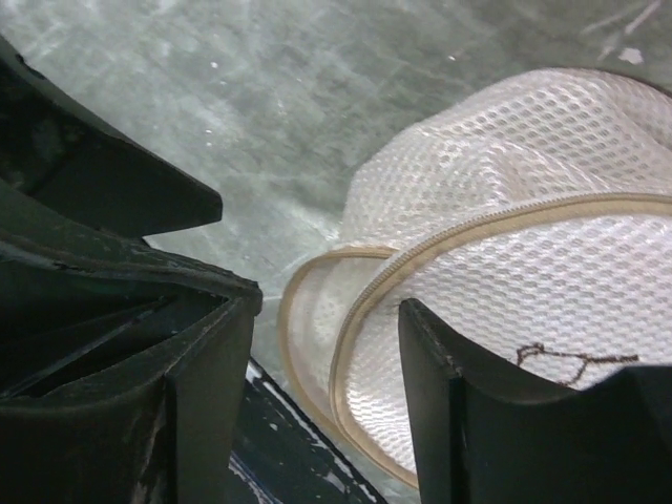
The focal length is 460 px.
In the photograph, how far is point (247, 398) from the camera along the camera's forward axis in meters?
0.30

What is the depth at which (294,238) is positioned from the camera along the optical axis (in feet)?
0.87

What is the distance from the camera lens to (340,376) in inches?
6.25

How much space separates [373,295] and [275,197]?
0.14 metres

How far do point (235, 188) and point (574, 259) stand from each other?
19.6cm

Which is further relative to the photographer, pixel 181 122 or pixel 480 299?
pixel 181 122

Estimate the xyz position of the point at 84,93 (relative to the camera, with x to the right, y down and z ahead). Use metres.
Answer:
(-0.162, -0.102, 0.293)

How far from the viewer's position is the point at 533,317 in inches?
5.32

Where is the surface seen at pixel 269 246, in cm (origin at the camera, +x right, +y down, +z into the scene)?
(-3.9, -0.3, 27.1)

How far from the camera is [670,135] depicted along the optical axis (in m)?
0.17

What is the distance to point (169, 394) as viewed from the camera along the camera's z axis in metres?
0.08

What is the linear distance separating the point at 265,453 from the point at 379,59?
25.0 centimetres

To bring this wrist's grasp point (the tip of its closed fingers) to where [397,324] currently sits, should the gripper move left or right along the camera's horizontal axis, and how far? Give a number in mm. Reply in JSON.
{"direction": "right", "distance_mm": 23}

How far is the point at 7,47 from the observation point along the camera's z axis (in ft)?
0.44

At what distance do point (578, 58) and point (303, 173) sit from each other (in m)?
0.14

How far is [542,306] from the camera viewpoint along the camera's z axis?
133 mm

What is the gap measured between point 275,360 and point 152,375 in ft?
0.68

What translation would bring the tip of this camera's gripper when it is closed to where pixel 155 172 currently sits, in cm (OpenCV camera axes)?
(-6.2, -4.7, 1.6)

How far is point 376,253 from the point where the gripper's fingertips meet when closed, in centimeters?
2.4

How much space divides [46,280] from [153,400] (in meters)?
0.05

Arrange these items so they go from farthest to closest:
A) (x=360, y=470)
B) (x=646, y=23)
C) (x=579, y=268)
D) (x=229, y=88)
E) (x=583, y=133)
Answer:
(x=360, y=470)
(x=229, y=88)
(x=646, y=23)
(x=583, y=133)
(x=579, y=268)

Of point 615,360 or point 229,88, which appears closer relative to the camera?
point 615,360

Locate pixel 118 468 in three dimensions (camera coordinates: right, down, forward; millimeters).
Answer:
(-30, 30, 63)

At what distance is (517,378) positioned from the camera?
0.259 feet

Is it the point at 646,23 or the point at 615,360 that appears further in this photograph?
the point at 646,23

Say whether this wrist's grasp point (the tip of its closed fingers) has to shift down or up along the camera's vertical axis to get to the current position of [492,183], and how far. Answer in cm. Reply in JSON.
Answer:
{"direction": "up", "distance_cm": 4.0}

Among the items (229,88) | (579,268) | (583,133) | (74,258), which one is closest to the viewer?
(74,258)
